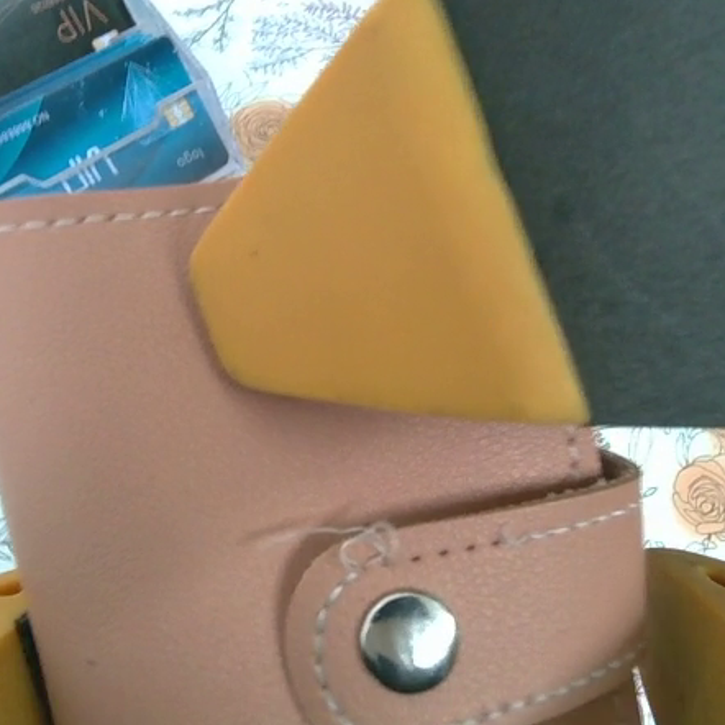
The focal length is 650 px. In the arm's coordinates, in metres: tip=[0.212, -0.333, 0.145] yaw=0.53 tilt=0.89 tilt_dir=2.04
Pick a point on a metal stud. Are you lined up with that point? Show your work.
Metal stud: pixel (410, 632)
Spot straight below the gripper: (367, 585)
Error right in the image ≈ 0.003 m
Error up in the image ≈ -0.007 m
Image right, in the arm's axes = (cos(yaw), sin(yaw)) = (cos(0.53), sin(0.53)) = (0.863, 0.506)
Image up, in the arm's axes = (-sin(yaw), cos(yaw)) = (-0.506, 0.863)
Move = error right × image right + error up × image up = 0.003 × (0.863, 0.506) + (-0.007) × (-0.506, 0.863) = (0.006, -0.005) m
Goal = tip + move = (0.212, -0.333) + (0.006, -0.005) = (0.218, -0.338) m
Length of the move = √(0.006² + (-0.005)²) = 0.008 m
Lined up (within 0.02 m)? 0.008 < 0.02, so yes
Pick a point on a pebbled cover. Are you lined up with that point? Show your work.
Pebbled cover: pixel (176, 499)
Spot straight below the gripper: (367, 585)
Error right in the image ≈ -0.020 m
Error up in the image ≈ 0.005 m
Image right, in the arm's axes = (cos(yaw), sin(yaw)) = (cos(0.53), sin(0.53)) = (0.863, 0.506)
Image up, in the arm's axes = (-sin(yaw), cos(yaw)) = (-0.506, 0.863)
Move = error right × image right + error up × image up = -0.020 × (0.863, 0.506) + 0.005 × (-0.506, 0.863) = (-0.020, -0.006) m
Goal = tip + move = (0.212, -0.333) + (-0.020, -0.006) = (0.192, -0.339) m
Length of the move = √((-0.020)² + (-0.006)²) = 0.021 m
Lined up (within 0.02 m)? 0.021 ≥ 0.02, so no
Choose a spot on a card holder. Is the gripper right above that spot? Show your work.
Card holder: pixel (30, 72)
Spot straight below the gripper: (367, 585)
Error right in the image ≈ -0.120 m
Error up in the image ≈ 0.192 m
Image right, in the arm's axes = (cos(yaw), sin(yaw)) = (cos(0.53), sin(0.53)) = (0.863, 0.506)
Image up, in the arm's axes = (-sin(yaw), cos(yaw)) = (-0.506, 0.863)
Move = error right × image right + error up × image up = -0.120 × (0.863, 0.506) + 0.192 × (-0.506, 0.863) = (-0.201, 0.105) m
Goal = tip + move = (0.212, -0.333) + (-0.201, 0.105) = (0.011, -0.228) m
Length of the move = √((-0.201)² + 0.105²) = 0.227 m
Lined up (within 0.02 m)? 0.227 ≥ 0.02, so no
